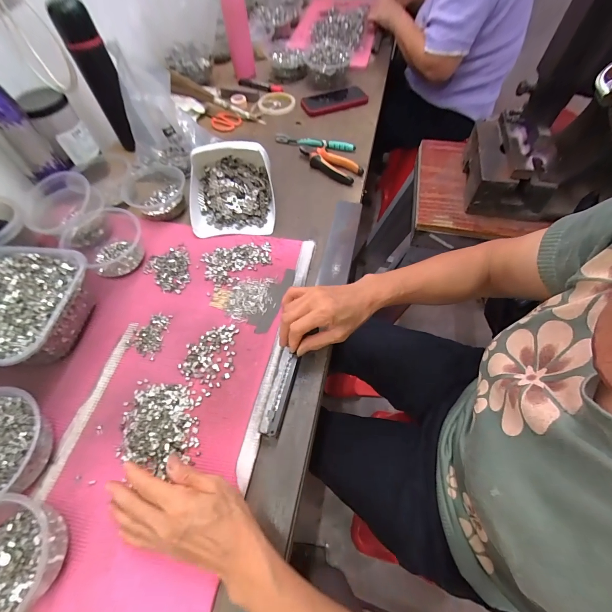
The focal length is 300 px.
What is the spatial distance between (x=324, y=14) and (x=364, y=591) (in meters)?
2.030

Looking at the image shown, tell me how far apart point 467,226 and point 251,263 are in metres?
0.429

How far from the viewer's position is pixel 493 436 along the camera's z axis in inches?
11.66

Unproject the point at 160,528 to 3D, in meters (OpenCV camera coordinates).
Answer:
(-0.132, 0.203, 0.276)

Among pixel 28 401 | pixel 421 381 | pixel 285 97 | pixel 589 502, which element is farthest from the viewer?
pixel 285 97

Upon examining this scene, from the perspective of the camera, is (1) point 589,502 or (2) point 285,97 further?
(2) point 285,97

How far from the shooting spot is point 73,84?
551 millimetres

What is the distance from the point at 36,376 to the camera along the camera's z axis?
0.407 meters

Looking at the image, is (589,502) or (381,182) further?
(381,182)

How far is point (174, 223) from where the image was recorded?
560mm

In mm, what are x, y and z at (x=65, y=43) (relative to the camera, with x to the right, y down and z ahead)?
(-424, -462, 534)

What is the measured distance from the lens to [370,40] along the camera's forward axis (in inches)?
39.08

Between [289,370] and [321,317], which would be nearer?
[321,317]

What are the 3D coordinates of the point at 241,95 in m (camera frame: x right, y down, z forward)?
(-0.168, -0.545, 0.783)

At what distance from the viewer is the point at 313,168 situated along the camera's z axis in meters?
0.651

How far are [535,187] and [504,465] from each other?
521 mm

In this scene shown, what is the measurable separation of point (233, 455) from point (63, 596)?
0.196 m

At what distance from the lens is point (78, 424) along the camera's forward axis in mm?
385

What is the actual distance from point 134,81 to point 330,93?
1.624ft

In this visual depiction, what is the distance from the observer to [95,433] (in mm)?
376

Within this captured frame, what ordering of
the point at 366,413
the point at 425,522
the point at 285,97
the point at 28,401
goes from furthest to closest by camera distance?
the point at 366,413 > the point at 285,97 > the point at 425,522 > the point at 28,401

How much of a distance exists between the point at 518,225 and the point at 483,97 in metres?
0.686

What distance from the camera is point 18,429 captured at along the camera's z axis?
331mm
